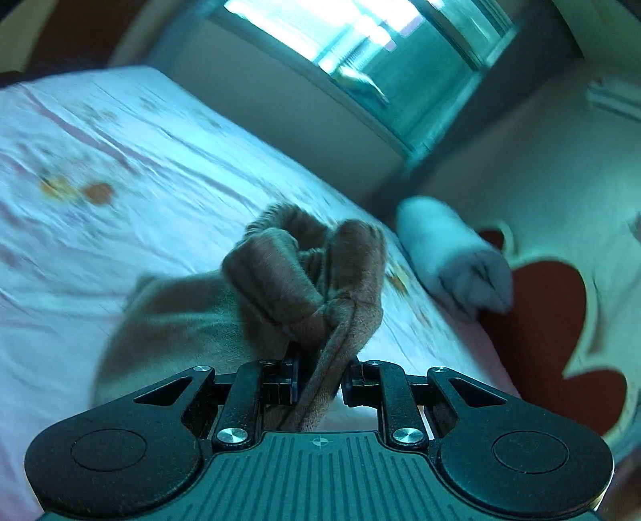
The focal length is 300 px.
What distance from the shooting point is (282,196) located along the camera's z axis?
782 mm

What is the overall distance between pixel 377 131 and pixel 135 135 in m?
1.53

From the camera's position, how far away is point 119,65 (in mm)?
1127

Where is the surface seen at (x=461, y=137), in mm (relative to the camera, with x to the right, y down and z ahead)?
(914, -906, 1634)

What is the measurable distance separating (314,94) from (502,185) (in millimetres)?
1276

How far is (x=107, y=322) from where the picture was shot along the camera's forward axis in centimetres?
22.0

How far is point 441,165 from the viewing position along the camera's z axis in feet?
5.78

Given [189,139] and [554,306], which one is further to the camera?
[554,306]

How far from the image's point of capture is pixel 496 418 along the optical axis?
0.06 m

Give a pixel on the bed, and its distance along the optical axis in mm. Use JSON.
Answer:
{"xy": [140, 168], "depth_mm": 429}

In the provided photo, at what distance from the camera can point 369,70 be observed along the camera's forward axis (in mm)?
1697

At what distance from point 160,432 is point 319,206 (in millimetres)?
948

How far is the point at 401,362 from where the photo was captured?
1.788ft

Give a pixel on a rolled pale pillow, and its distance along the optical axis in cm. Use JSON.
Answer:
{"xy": [457, 261], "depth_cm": 103.9}

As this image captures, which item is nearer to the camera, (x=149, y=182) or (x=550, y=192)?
(x=149, y=182)

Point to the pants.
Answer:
(305, 281)

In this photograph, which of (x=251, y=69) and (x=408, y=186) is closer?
(x=251, y=69)

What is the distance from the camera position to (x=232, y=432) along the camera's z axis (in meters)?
0.06

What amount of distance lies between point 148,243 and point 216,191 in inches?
10.07

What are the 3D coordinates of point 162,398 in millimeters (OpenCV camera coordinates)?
(-49, 38, 79)
